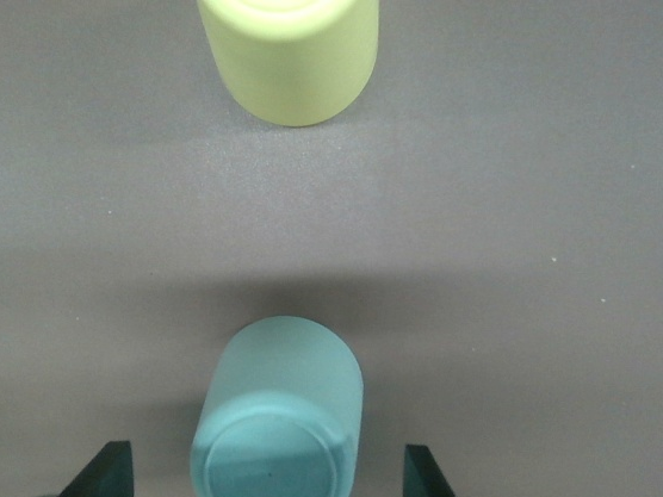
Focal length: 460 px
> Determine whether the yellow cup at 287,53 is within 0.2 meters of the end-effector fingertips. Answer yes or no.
Yes
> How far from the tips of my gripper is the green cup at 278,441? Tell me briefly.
Measured from the fingertips, the green cup at 278,441 is 0.019 meters away.
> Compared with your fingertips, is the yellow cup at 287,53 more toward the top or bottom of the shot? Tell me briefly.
The yellow cup at 287,53 is closer to the top edge than the fingertips.
